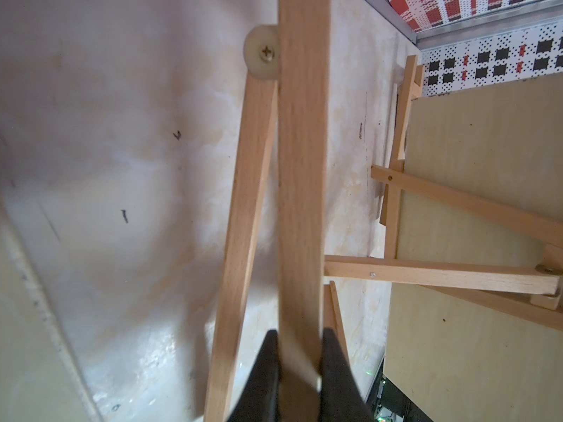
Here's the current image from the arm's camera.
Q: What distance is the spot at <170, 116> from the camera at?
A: 0.131 metres
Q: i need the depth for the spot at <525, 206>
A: 0.232 metres
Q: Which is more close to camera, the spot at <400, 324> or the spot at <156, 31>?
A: the spot at <156, 31>
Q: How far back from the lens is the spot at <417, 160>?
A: 0.334 metres
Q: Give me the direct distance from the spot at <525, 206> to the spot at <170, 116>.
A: 0.336 metres
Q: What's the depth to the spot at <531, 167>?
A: 0.225 metres
